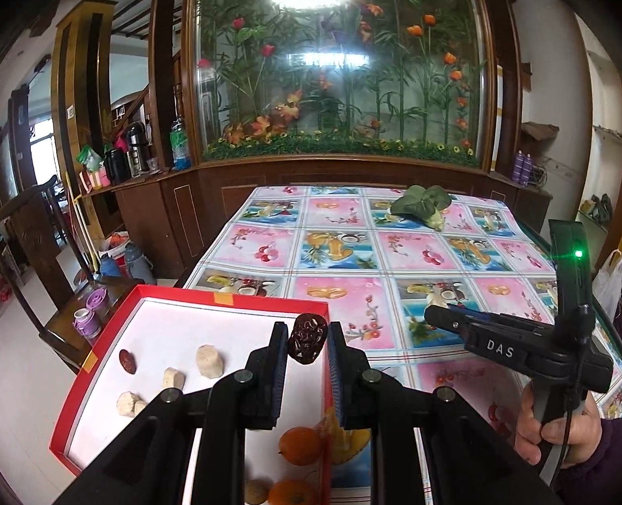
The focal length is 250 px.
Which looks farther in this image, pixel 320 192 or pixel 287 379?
pixel 320 192

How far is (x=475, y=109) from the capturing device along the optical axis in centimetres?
108.6

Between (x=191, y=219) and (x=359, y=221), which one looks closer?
(x=359, y=221)

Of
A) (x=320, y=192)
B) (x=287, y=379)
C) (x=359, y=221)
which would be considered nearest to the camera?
(x=287, y=379)

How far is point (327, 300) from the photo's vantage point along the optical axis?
12.56 inches

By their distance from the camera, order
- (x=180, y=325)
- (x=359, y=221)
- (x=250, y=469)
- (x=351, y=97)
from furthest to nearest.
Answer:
(x=351, y=97) → (x=359, y=221) → (x=180, y=325) → (x=250, y=469)

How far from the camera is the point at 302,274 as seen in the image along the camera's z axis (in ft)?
1.20

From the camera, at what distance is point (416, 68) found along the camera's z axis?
1.02 metres

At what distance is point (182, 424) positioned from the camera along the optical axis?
5.2 centimetres

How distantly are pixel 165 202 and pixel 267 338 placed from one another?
134.4cm

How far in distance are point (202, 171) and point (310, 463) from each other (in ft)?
4.83

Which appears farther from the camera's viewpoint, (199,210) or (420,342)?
(199,210)

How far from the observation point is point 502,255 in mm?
403

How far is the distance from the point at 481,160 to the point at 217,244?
1579 millimetres

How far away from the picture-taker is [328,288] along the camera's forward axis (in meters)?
0.34

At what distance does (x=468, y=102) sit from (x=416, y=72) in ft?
1.23

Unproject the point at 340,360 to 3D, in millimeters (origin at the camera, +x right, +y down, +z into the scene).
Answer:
(11, 40, 84)

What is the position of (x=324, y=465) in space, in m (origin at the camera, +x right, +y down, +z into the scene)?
(0.011, 0.159, 0.133)

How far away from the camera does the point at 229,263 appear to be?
380mm

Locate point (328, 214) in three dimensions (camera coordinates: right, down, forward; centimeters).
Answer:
(3.9, -8.4, 54.4)

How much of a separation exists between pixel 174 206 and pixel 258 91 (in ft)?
2.70

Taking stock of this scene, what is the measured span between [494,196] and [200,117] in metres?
1.86

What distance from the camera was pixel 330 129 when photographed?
4.147 ft
